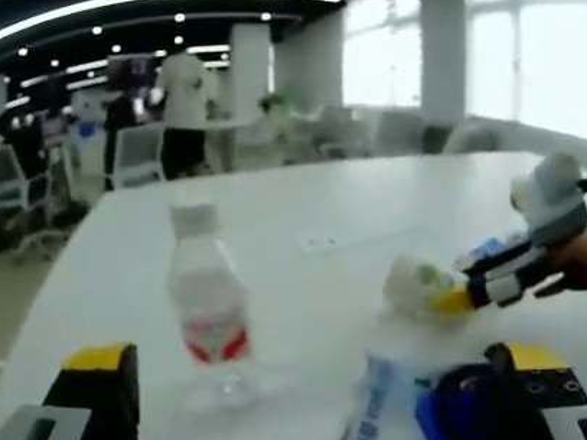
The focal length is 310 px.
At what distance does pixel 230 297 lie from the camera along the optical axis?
18.8cm

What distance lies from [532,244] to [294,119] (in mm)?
3116

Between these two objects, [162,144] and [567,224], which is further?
[162,144]

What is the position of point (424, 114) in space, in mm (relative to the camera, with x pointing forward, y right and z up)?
(2961, 1405, 1143)

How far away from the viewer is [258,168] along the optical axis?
9.523ft

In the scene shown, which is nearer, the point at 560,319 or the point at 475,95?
the point at 560,319

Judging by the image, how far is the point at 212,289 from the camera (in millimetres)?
182

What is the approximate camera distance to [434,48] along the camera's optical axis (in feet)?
8.41

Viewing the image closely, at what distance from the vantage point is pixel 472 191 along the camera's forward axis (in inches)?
30.12

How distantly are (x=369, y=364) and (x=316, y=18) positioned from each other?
5.70m

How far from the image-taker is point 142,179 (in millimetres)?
2145

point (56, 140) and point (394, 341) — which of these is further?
point (56, 140)

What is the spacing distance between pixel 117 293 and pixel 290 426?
303mm

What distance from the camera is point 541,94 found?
1.67 metres

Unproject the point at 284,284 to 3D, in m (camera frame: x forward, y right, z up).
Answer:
(0.396, -0.012, -0.085)

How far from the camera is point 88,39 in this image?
4008 millimetres

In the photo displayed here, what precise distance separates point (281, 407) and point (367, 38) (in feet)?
14.21

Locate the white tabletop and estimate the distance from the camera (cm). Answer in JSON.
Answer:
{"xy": [316, 204], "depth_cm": 68.9}
